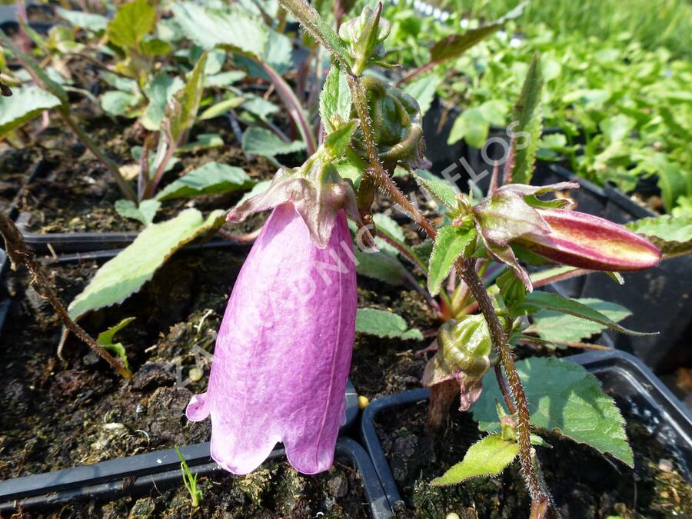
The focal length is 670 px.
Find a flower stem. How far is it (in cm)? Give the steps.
Location: (477, 293)
Edge pixels: (347, 78), (550, 502)
Size in pixels = √((550 - 347)² + (502 - 78)²) = 470 px
Physical size ≈ 9.3 cm
Distance from the camera = focal length · physical size / size in pixels = 670 · 9.3 / 470 = 13.3 cm
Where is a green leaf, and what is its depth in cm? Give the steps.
Location: (562, 405)
Edge pixels: (485, 377), (623, 427)
Size in pixels = √((623 - 485)² + (427 - 377)²) = 147 px
Physical size ≈ 3.7 cm
Distance from the camera = focal length · physical size / size in pixels = 670 · 3.7 / 147 = 16.9 cm
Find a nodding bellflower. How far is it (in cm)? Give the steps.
Location: (286, 329)
Edge pixels: (256, 467), (318, 158)
Size in pixels = √((318 - 256)² + (467 - 158)²) = 315 px
Physical size ≈ 5.9 cm
Distance from the camera = focal length · physical size / size in pixels = 670 · 5.9 / 315 = 12.5 cm
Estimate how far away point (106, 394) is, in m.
0.18
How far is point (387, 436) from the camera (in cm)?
17.6
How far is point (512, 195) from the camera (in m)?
0.12
